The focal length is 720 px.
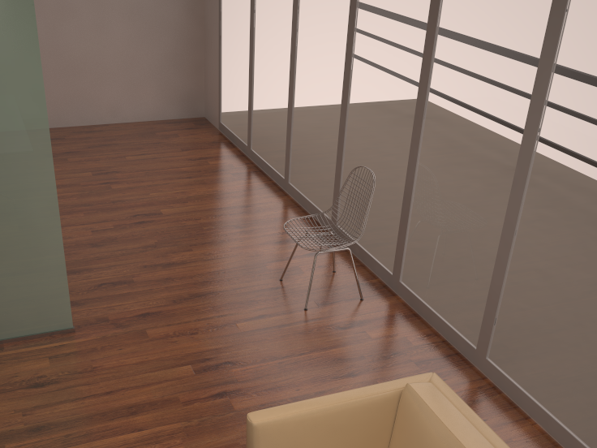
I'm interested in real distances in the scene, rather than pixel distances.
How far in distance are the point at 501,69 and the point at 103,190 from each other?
13.4 ft

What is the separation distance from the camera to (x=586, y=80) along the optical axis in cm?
345

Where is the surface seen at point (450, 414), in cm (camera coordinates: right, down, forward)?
(58, 73, 270)

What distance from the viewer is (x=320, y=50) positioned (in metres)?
5.93

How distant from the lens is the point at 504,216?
406 cm

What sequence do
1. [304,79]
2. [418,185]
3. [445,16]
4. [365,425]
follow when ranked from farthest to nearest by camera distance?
[304,79] > [418,185] > [445,16] > [365,425]

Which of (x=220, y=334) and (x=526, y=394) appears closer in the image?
(x=526, y=394)

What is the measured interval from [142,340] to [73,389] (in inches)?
24.3

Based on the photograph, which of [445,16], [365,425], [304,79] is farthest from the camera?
[304,79]

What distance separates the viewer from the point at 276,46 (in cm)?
676

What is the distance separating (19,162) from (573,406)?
10.7ft

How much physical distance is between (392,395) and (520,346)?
1449 millimetres

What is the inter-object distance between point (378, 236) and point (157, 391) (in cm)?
214

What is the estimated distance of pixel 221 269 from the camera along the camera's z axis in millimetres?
5450

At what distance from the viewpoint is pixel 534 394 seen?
3.96 meters

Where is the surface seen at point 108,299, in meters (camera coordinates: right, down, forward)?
(-1.33, 0.53, 4.93)

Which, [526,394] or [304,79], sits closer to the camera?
[526,394]

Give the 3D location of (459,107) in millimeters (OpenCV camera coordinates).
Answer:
(944, -676, 4339)

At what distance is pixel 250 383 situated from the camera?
415cm

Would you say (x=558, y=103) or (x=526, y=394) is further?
(x=526, y=394)

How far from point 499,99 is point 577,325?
1282 millimetres

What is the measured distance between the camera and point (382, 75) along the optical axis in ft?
16.7

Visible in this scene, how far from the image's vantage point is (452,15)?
4322 mm
